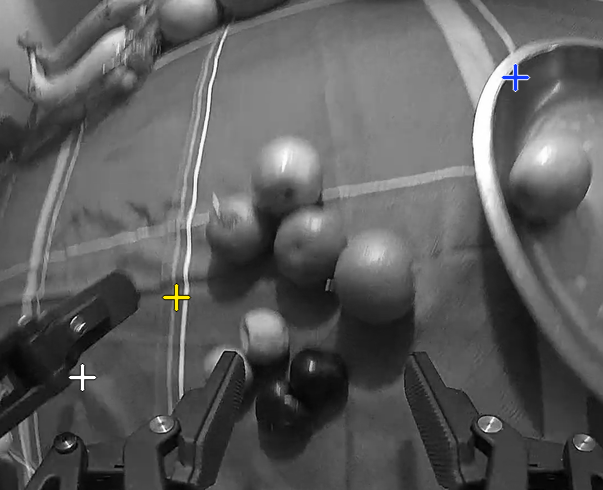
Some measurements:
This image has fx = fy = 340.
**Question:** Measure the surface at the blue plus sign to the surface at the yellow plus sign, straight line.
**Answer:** Roughly 23.6 cm.

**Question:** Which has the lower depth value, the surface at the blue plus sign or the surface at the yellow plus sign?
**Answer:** The surface at the blue plus sign.

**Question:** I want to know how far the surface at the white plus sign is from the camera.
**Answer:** Roughly 20.7 cm.

